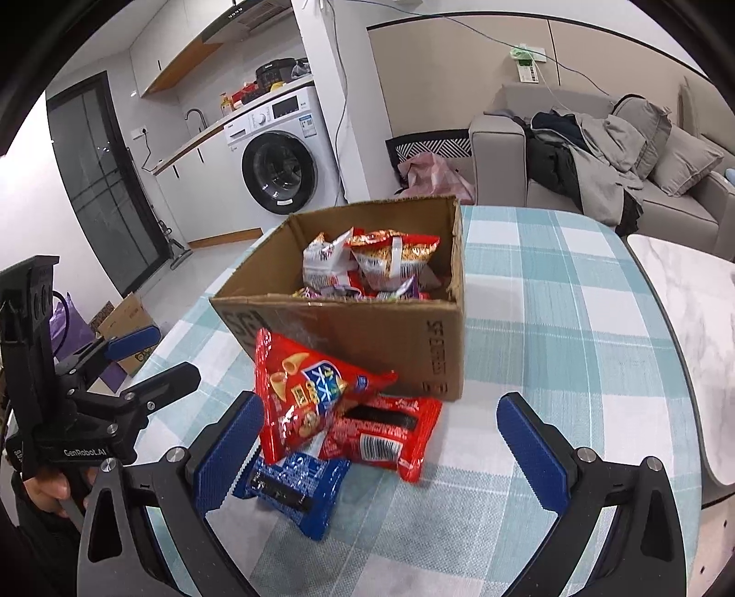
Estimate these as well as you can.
[INFO] the blue packet seen at x=294, y=487 distance from lens: 17 cm
[INFO] lens-to-red cone-snack bag seen at x=307, y=395 distance: 16 cm
[INFO] closer: the point at x=508, y=330 or the point at x=504, y=111: the point at x=508, y=330
[INFO] lens-to-point at x=370, y=177 distance: 135 cm
